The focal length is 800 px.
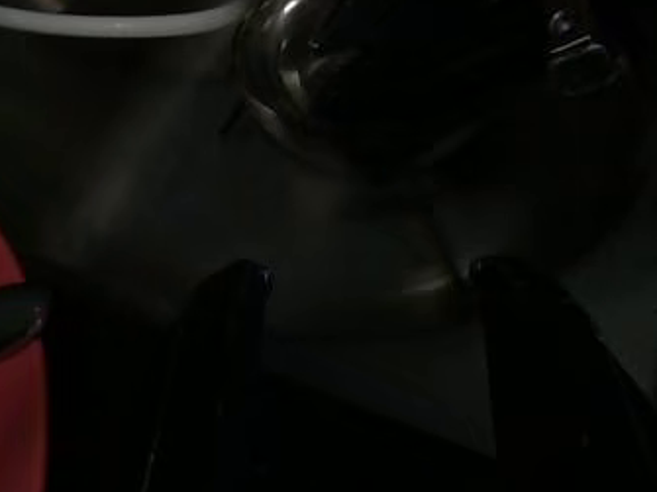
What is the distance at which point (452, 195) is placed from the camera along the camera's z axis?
1.448ft

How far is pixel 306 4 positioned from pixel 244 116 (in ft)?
0.291

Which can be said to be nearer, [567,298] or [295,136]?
[567,298]

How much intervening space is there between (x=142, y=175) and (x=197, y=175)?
34mm

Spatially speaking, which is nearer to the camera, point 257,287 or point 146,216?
point 257,287

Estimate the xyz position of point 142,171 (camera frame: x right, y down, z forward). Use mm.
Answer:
(-117, -47, 494)

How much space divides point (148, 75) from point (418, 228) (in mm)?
200

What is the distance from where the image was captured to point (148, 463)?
0.073 metres

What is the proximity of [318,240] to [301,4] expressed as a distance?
13.5 cm

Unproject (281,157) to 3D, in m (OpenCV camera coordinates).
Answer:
(-0.029, -0.055, 0.486)

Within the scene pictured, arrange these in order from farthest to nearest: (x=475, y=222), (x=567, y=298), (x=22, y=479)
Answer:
1. (x=475, y=222)
2. (x=22, y=479)
3. (x=567, y=298)

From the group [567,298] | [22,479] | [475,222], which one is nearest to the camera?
[567,298]

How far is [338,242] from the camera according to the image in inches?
17.93

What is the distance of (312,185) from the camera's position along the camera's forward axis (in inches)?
18.66

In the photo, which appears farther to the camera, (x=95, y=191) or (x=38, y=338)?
(x=95, y=191)

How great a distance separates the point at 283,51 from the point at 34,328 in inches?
12.20

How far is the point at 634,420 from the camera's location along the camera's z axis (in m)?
0.075

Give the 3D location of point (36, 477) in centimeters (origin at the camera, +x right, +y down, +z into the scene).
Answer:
(-5.2, 4.1, 14.3)

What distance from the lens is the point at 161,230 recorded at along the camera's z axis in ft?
1.570

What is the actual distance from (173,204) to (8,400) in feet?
1.094

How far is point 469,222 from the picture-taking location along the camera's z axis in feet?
1.423

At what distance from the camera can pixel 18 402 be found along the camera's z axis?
157mm

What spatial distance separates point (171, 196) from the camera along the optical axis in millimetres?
489
